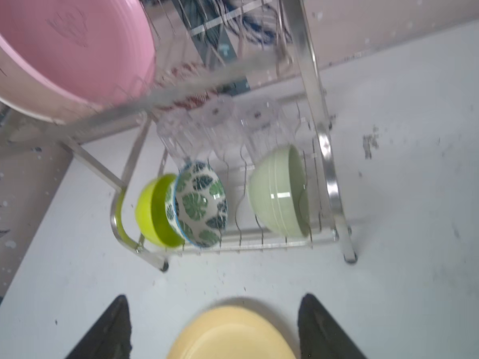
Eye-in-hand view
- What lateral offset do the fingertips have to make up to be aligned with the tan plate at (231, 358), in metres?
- 0.024 m right
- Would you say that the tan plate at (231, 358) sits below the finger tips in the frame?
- yes
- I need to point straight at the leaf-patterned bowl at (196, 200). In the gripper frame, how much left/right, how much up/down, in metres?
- 0.028 m left; 0.190 m down
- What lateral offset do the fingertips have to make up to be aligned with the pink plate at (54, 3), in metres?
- 0.158 m left
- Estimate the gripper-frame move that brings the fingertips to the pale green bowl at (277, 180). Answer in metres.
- 0.075 m right; 0.083 m down; 0.207 m forward
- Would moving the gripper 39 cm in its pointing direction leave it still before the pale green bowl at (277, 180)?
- no
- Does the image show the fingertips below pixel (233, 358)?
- no
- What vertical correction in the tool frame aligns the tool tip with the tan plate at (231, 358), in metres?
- 0.304 m down
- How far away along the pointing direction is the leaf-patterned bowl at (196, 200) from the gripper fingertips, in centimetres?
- 31.8 cm
